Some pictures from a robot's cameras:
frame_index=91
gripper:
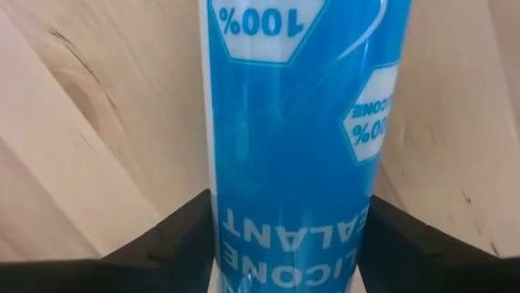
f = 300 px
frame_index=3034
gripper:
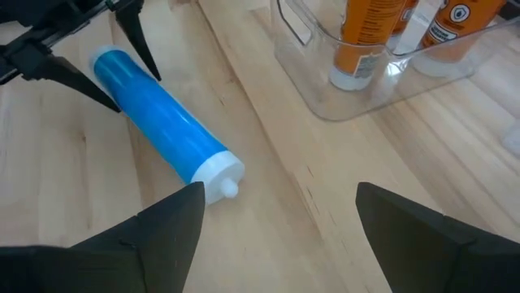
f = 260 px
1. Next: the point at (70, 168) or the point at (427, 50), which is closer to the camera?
point at (427, 50)
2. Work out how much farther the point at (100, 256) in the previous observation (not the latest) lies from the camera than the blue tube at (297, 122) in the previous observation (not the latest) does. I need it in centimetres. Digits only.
7.8
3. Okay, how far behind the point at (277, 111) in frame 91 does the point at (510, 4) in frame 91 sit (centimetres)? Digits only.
2.2
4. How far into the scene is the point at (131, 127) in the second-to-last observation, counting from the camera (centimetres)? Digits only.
11.1
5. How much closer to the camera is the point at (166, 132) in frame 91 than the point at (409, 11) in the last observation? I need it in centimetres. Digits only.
18.8
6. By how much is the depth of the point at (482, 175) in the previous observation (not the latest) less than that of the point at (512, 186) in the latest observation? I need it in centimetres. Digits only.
13.9
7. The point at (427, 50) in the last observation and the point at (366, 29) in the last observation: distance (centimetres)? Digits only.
5.4
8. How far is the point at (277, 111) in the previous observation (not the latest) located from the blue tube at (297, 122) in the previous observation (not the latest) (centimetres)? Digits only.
0.5
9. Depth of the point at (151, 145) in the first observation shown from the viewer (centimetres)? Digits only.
11.3
